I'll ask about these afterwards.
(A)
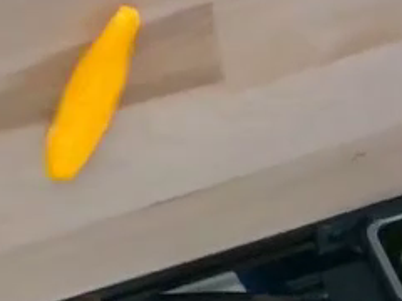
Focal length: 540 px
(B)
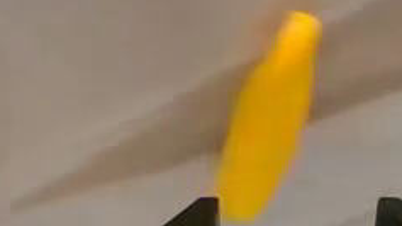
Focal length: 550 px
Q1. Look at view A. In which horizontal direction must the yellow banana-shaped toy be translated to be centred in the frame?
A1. right

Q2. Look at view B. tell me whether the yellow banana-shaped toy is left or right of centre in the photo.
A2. right

